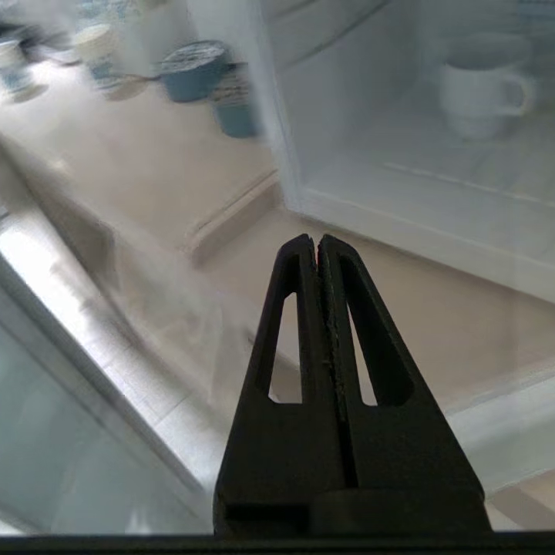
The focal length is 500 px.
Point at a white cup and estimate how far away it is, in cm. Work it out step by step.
Pixel: (486, 87)
Edges: (482, 32), (491, 137)
Span in pixels = √((491 - 482)² + (137 - 32)²) = 105 px
Physical span ≈ 9.3 cm
Distance = focal length · physical span / span in pixels = 500 · 9.3 / 105 = 44.3 cm
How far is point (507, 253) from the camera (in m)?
0.375
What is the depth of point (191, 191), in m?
0.653
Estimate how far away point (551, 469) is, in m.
0.315
